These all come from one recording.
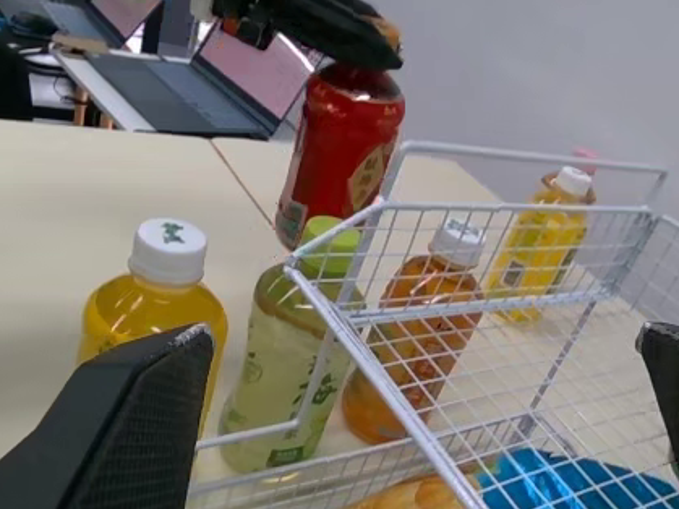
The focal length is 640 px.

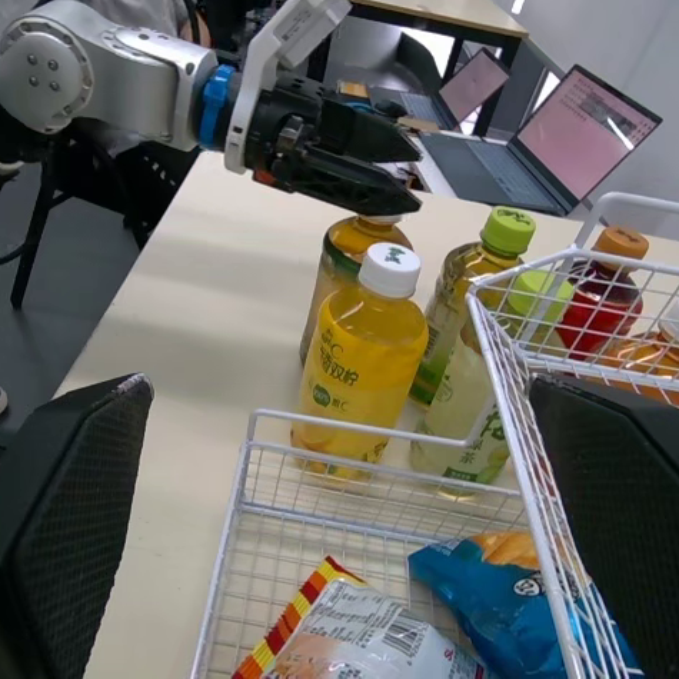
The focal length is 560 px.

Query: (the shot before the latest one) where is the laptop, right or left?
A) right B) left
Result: B)
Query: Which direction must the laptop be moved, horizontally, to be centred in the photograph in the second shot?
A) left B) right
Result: A)
